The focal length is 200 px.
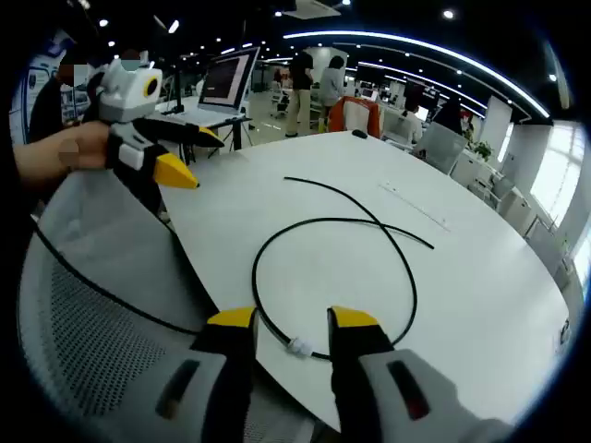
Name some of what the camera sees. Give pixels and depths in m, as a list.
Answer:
- gland (299,345): 0.222 m

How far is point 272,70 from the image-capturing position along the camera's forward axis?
4441 mm

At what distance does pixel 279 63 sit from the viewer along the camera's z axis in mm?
4288

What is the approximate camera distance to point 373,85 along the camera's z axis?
105.42 inches

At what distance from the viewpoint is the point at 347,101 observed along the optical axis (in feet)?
6.22

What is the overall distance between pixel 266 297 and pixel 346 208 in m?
0.29

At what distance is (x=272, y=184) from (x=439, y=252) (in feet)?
1.53

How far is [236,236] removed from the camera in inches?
14.23

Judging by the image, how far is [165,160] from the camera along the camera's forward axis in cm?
14.8

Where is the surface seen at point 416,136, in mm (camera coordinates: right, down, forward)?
(1496, -1080, 1890)

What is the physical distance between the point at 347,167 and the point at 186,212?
20.84 inches

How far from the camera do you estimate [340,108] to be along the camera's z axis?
2.02 metres

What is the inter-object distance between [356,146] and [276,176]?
530mm

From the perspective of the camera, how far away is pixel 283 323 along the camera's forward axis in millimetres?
248

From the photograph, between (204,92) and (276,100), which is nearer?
(204,92)

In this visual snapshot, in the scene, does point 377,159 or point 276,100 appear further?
point 276,100

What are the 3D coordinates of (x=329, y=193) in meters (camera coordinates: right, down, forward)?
(0.089, -0.080, 0.508)

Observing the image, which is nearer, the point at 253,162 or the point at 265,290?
the point at 265,290
